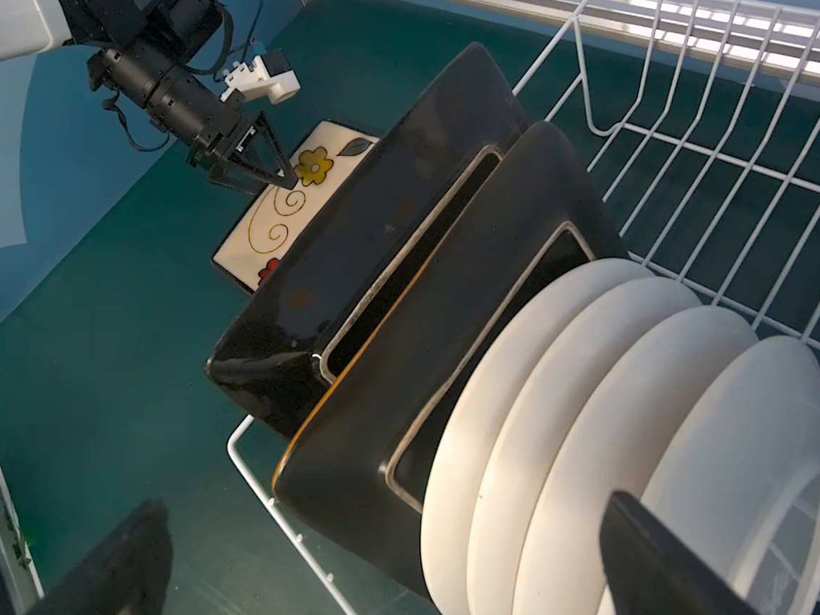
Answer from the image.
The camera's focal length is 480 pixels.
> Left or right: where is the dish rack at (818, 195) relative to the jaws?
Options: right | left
right
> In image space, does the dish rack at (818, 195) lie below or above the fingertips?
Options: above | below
above
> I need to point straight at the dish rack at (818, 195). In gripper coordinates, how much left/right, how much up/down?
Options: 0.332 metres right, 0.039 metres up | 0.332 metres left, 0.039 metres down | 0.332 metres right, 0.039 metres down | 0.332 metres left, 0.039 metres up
0.332 metres right, 0.039 metres down
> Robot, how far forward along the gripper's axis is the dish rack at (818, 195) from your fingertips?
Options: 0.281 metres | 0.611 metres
0.281 metres
